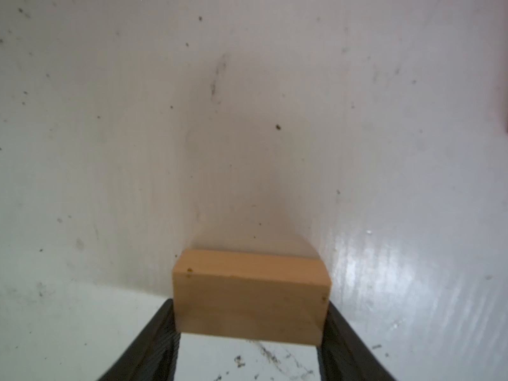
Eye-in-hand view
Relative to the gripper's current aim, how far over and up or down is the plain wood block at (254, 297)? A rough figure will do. 0.00m right, 0.02m up.
